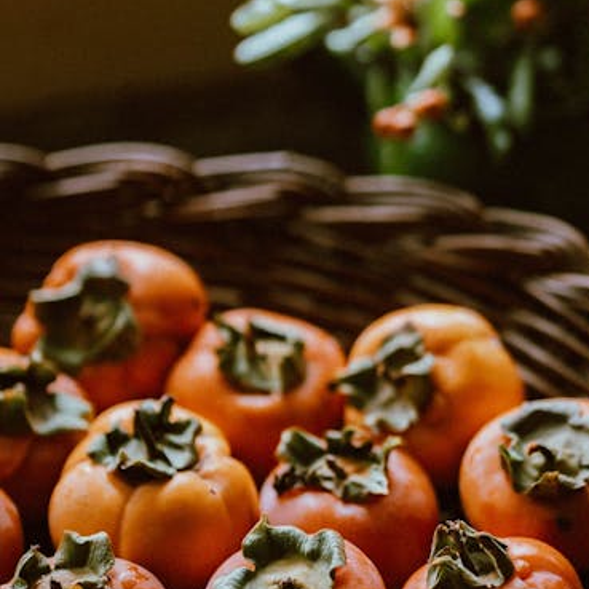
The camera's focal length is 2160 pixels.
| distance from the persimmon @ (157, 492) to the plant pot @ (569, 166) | 30.4 centimetres |
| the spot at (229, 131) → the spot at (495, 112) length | 29.9 centimetres |
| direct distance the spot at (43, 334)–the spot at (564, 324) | 21.5 centimetres |
